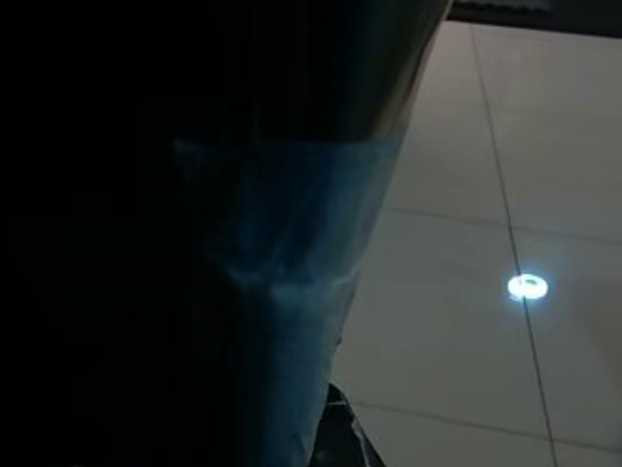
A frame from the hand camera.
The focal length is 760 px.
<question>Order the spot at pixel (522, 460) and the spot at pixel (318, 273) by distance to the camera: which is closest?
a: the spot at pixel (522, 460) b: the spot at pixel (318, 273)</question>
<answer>b</answer>
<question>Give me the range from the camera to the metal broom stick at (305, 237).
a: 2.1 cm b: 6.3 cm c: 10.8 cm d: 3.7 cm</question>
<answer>b</answer>
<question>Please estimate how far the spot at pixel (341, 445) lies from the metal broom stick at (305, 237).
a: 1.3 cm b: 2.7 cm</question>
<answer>b</answer>
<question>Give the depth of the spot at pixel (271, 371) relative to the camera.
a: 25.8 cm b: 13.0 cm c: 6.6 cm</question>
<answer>c</answer>
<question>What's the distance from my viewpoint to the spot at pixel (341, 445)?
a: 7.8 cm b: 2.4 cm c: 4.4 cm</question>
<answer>a</answer>
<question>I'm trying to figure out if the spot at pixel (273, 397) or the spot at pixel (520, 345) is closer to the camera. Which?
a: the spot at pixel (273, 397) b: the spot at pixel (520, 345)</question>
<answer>a</answer>
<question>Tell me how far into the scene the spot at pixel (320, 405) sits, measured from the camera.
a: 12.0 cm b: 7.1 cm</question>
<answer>b</answer>
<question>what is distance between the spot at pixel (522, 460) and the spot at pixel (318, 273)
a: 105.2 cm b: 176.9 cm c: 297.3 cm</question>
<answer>a</answer>
